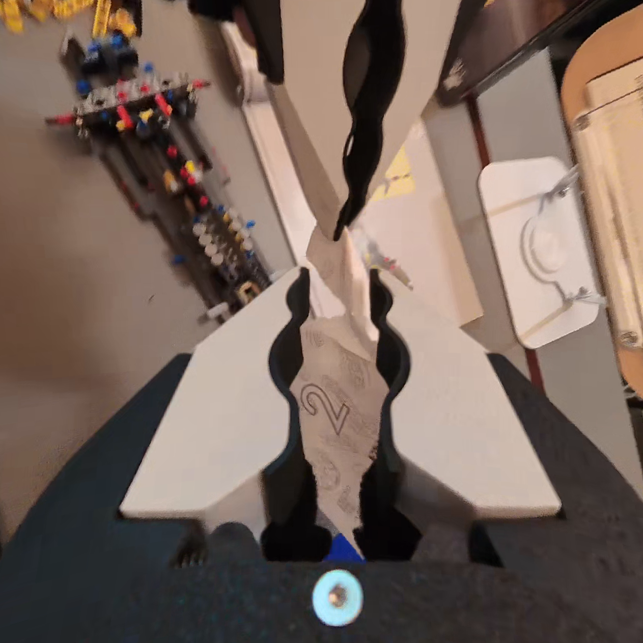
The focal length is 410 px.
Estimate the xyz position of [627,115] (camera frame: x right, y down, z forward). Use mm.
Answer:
(256, -172, 325)

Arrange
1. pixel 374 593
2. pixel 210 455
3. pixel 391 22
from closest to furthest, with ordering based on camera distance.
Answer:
pixel 374 593
pixel 210 455
pixel 391 22

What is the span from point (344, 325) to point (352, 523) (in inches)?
3.35

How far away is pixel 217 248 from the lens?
0.301 meters

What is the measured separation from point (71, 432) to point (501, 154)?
51.6 cm

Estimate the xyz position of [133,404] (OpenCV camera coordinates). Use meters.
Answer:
(-0.037, 0.017, 0.084)

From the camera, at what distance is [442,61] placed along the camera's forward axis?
133 mm

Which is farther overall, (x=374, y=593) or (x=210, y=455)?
(x=210, y=455)

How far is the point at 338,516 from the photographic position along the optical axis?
17.8 centimetres

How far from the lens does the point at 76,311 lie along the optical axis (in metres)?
0.294

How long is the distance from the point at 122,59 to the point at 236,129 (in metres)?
0.090

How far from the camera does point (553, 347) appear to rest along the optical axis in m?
0.498

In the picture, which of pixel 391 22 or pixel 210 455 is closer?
pixel 210 455

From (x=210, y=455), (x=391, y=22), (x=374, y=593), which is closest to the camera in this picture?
(x=374, y=593)

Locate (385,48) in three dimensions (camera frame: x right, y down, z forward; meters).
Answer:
(0.021, -0.088, 0.130)

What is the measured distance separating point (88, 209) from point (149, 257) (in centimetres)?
5.1

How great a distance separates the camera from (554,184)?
20.31 inches

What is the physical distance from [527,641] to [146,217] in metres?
0.332

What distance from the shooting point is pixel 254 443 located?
0.245ft

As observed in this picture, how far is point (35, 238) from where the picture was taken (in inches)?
11.30

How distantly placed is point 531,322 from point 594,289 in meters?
0.136

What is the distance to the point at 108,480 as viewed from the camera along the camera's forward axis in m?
0.070
